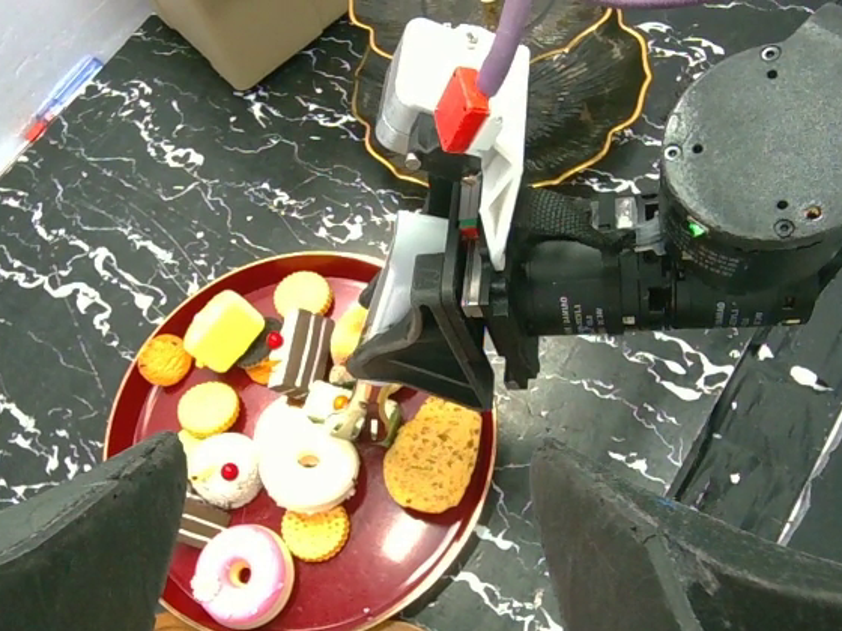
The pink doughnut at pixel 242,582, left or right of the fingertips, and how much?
About 8.4 cm to the left, I think.
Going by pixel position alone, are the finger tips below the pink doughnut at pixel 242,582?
No.
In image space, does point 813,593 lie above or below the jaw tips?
In the photo, point 813,593 is below the jaw tips.
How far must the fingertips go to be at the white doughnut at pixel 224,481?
roughly 33.1 cm
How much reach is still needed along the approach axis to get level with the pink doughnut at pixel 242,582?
The pink doughnut at pixel 242,582 is 9.3 cm ahead.
